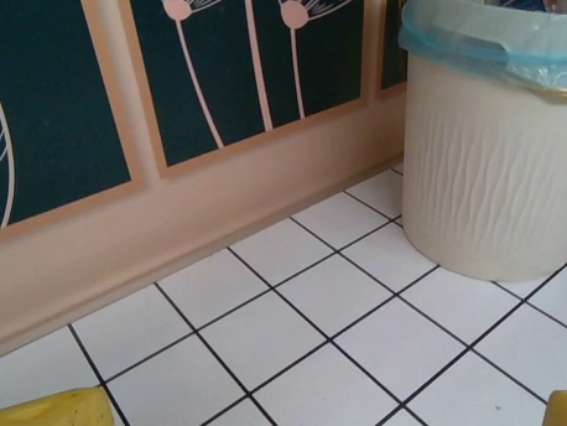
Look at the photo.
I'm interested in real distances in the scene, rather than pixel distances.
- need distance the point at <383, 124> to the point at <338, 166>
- 103mm.
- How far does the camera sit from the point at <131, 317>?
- 540mm.
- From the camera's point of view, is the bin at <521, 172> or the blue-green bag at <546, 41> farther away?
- The bin.
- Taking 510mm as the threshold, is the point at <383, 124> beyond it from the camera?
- Yes.
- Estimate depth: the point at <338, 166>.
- 758mm.
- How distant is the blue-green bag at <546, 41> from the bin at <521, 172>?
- 127mm.
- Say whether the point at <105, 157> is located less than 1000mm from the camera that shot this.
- Yes.
